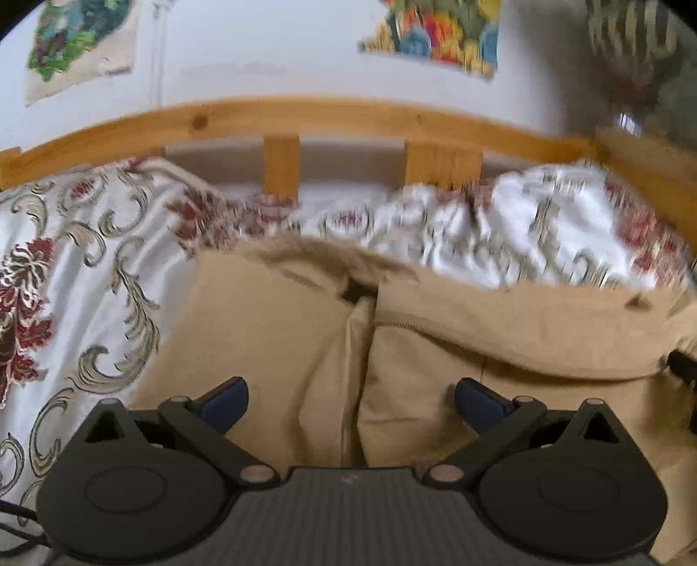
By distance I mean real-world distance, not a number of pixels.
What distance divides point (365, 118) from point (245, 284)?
11.16 inches

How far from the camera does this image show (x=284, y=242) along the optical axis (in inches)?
9.45

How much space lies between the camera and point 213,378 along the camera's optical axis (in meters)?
0.175

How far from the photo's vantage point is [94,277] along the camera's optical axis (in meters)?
0.235

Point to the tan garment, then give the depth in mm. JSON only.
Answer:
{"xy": [279, 348], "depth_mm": 197}

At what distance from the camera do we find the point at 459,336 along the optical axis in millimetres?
156

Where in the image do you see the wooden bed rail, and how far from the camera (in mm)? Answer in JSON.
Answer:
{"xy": [305, 116], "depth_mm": 356}

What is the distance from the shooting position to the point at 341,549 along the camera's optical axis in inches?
1.56

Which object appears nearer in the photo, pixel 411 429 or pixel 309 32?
pixel 411 429

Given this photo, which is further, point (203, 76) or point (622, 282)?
point (203, 76)

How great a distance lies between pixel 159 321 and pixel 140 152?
263 millimetres

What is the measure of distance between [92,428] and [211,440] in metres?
0.039

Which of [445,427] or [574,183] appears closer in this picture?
[445,427]

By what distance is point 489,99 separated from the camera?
1.414 feet

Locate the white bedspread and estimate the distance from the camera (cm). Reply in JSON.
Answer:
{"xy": [79, 270], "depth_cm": 22.7}

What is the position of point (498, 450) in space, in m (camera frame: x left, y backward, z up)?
(-0.035, -0.066, -0.036)

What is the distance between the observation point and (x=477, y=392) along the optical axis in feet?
0.384

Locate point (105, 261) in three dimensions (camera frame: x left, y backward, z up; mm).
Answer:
(246, -250, 40)

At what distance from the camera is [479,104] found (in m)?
0.434

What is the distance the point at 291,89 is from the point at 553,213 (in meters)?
0.387
